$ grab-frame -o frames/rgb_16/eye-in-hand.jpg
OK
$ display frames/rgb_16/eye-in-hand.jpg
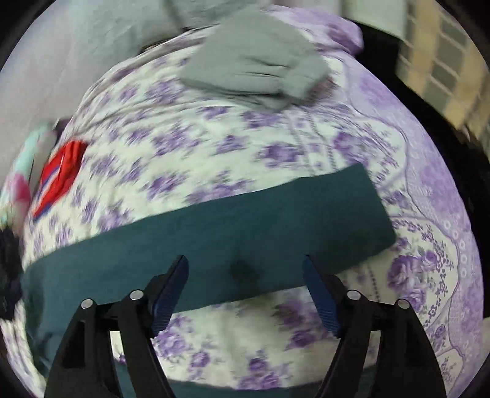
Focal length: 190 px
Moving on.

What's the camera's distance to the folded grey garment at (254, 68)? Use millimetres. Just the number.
247
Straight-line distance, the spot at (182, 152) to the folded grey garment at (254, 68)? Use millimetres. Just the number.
183
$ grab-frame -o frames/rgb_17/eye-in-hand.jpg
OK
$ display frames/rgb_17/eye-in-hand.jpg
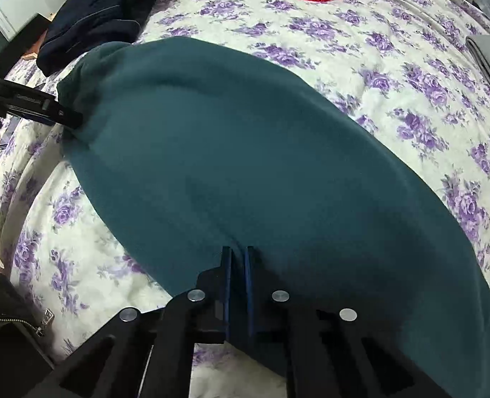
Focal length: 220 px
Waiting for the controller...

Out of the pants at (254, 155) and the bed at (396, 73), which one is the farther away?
bed
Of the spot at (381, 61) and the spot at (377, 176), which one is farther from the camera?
spot at (381, 61)
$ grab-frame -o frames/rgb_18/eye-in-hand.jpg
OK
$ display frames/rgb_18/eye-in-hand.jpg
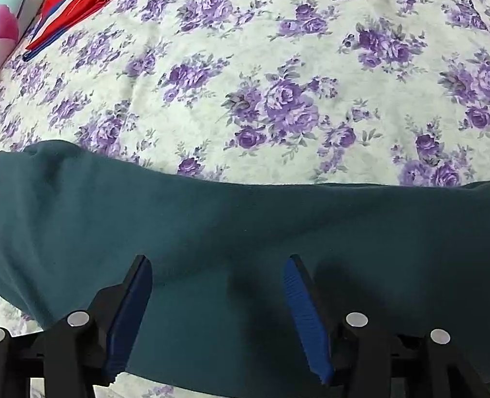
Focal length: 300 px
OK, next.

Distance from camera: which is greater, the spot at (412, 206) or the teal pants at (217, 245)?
teal pants at (217, 245)
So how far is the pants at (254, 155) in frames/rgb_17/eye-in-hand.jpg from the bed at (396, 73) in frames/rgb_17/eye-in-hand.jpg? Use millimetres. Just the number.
202
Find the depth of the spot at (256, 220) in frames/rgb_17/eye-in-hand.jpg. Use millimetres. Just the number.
124
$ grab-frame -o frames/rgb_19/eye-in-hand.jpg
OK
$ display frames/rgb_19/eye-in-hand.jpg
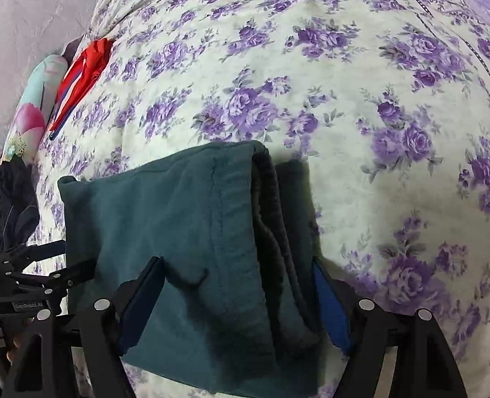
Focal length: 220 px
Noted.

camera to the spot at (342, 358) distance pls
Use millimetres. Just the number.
85
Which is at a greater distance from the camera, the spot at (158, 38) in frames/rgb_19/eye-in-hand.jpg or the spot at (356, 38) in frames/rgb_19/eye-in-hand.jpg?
spot at (158, 38) in frames/rgb_19/eye-in-hand.jpg
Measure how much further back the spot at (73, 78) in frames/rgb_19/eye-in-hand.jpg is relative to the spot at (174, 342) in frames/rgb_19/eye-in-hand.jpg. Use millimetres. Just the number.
247
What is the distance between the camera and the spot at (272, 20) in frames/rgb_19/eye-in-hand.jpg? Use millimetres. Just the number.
165
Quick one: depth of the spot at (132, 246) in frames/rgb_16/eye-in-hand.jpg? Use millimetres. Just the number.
192
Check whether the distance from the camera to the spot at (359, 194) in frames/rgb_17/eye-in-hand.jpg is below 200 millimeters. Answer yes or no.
yes
